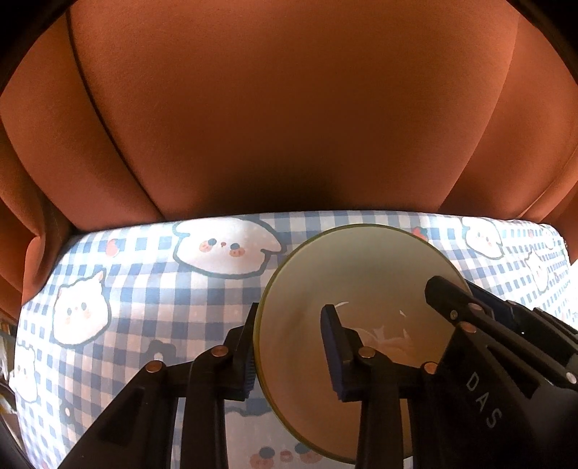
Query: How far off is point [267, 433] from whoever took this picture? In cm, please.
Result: 11.5
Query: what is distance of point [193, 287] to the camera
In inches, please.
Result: 6.8
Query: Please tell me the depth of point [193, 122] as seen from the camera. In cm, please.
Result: 13.0
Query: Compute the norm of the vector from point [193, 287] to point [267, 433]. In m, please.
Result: 0.130
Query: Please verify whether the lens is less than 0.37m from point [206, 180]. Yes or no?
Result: Yes.
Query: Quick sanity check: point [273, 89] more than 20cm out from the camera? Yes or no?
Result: No.
